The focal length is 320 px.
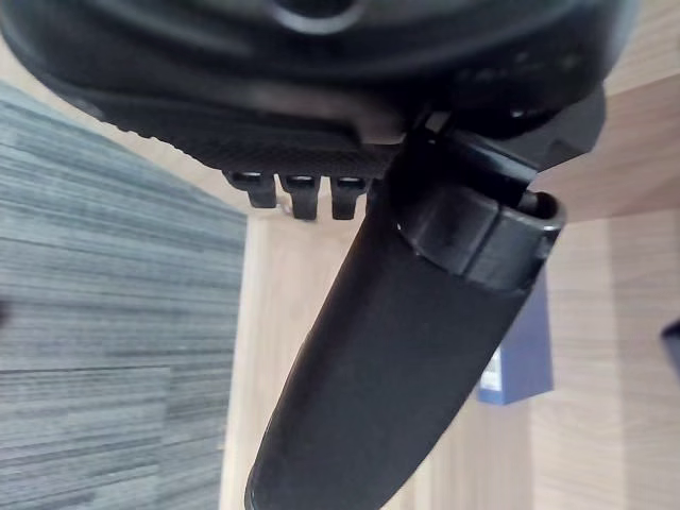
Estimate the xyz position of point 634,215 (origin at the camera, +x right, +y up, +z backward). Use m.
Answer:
(0.476, 0.096, -0.533)

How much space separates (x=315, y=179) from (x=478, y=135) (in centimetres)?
6.9

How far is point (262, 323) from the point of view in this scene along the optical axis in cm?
66.8

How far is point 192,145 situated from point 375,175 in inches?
1.77

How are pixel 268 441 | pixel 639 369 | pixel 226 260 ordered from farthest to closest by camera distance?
pixel 226 260 > pixel 639 369 > pixel 268 441

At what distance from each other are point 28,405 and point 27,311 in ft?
0.447

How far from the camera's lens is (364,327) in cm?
5.5

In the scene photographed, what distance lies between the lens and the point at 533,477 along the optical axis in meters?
0.577

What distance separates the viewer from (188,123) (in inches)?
2.16

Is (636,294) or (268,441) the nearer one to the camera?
(268,441)

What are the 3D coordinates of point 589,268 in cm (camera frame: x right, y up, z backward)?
(42.2, 0.6, -56.7)

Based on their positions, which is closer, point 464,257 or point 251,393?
point 464,257

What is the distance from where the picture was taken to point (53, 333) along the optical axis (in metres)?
0.482

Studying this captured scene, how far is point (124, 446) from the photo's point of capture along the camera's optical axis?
53.4cm

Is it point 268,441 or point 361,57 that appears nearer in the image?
point 361,57

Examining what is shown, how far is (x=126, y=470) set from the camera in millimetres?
533

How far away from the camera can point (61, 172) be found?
0.501 m

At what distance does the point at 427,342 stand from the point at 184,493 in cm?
74.6

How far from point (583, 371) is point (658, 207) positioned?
0.290 metres

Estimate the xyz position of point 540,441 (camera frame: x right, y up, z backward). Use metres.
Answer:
(0.341, -0.309, -0.578)

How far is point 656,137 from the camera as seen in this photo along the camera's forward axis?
330mm

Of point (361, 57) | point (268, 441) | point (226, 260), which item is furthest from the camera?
point (226, 260)
